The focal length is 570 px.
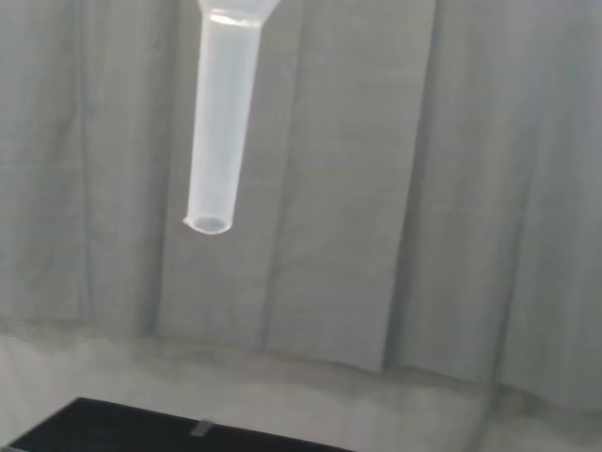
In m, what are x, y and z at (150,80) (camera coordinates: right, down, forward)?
(-0.230, -0.221, 0.872)

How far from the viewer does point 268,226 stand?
898mm

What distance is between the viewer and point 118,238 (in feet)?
3.078

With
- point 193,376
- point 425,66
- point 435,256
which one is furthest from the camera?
point 193,376

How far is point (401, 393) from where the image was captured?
1.052 metres

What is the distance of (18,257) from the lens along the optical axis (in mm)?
954

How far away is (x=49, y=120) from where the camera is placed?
907 millimetres

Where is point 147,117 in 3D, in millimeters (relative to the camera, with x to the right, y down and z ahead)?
(-239, -168, 883)

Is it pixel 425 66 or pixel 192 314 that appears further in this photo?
pixel 192 314

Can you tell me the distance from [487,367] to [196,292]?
1.621ft

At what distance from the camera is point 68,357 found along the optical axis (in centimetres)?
115.2

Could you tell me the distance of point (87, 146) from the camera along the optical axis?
928 millimetres

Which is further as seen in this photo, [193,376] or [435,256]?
[193,376]

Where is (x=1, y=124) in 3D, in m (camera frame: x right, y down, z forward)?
(-0.469, -0.159, 0.902)

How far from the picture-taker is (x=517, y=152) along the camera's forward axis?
32.99 inches

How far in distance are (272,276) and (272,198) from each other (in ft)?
0.429

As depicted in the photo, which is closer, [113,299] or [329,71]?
[329,71]

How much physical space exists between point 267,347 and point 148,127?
1.320ft

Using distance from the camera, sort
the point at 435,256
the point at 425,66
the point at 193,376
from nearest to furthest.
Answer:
the point at 425,66 → the point at 435,256 → the point at 193,376

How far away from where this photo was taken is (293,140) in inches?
33.95

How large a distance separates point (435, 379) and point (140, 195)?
60.3cm

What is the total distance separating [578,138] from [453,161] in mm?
170

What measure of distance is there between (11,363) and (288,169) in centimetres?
73.3
